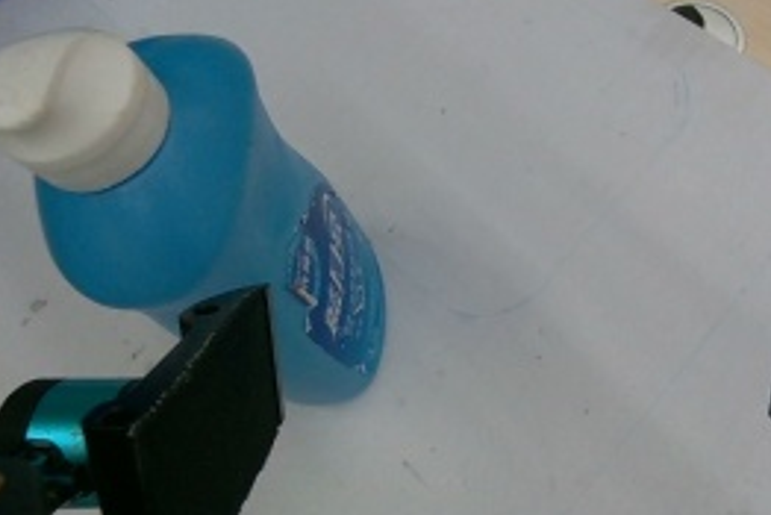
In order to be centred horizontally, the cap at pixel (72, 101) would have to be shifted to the right.
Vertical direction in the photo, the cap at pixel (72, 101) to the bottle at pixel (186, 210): down.
